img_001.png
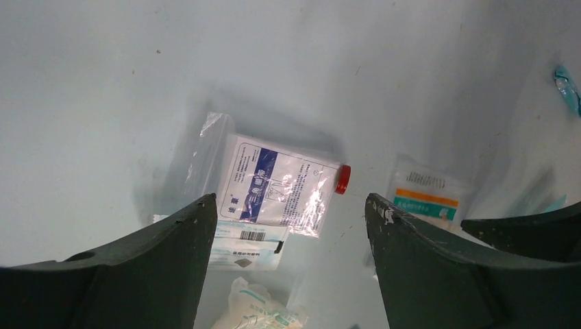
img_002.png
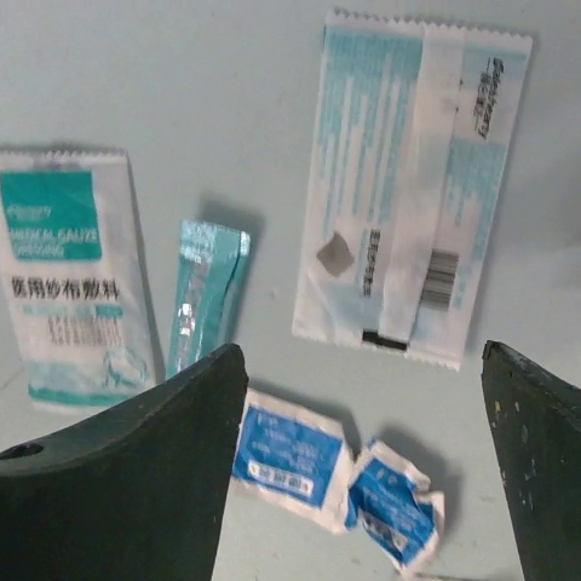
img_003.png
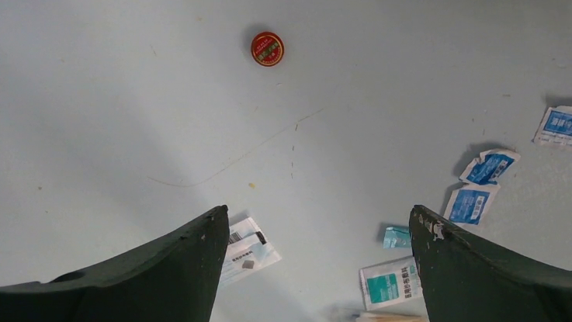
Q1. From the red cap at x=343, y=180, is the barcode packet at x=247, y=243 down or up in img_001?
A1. down

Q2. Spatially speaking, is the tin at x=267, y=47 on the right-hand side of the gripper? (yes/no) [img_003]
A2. no

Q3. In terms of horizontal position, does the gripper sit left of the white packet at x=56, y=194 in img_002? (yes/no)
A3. no

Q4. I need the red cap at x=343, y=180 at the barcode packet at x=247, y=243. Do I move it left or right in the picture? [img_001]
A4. left

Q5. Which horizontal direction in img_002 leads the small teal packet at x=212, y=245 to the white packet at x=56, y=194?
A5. left

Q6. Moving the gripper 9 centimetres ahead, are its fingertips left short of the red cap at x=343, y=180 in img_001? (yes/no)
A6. no

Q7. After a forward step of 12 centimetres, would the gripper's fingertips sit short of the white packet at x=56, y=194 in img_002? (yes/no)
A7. no

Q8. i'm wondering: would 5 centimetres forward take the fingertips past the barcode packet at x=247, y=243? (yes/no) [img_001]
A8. yes

